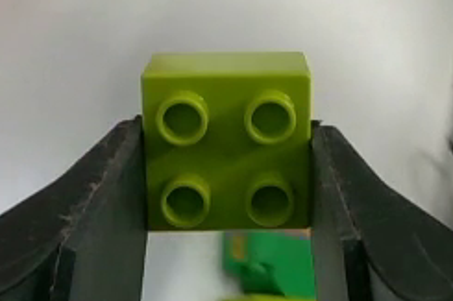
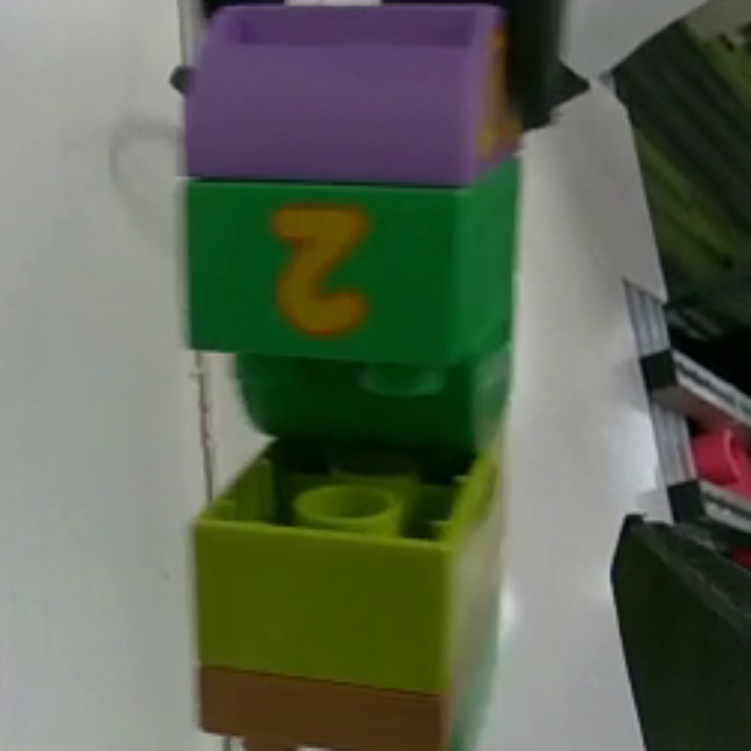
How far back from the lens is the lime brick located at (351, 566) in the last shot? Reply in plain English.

The camera is separated from the lime brick located at (351, 566) in the last shot by 133 mm.

